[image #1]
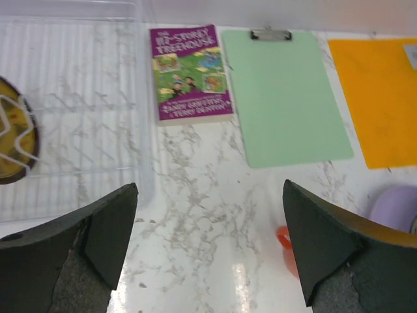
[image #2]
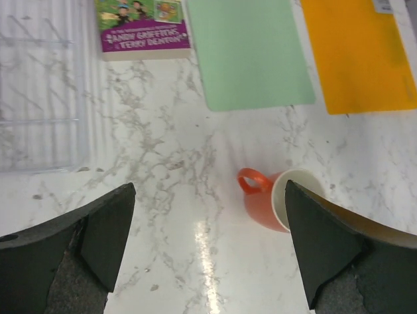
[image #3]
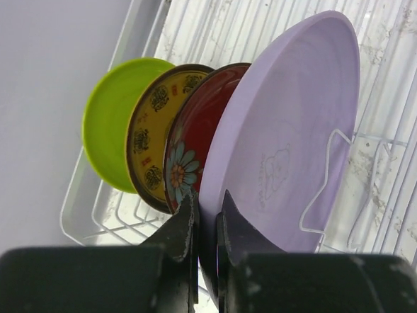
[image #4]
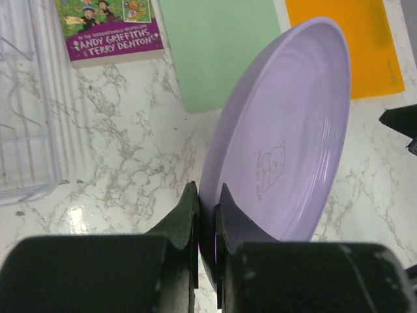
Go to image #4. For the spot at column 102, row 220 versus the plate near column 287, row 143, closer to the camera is the plate near column 287, row 143.
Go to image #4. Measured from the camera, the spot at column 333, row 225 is 47 cm away.
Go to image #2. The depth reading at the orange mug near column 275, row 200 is 32 cm.
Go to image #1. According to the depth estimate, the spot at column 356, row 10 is 55 cm from the camera.
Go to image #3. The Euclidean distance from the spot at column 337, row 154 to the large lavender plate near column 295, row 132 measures 8 cm.
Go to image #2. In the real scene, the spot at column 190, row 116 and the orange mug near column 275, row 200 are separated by 18 cm, point to point.
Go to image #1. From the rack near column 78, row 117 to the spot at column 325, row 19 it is 55 cm.
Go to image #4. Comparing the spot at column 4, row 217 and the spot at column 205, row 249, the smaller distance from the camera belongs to the spot at column 205, row 249.
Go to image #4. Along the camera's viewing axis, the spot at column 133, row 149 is 38 cm out.
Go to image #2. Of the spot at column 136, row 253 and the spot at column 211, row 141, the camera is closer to the spot at column 136, row 253.
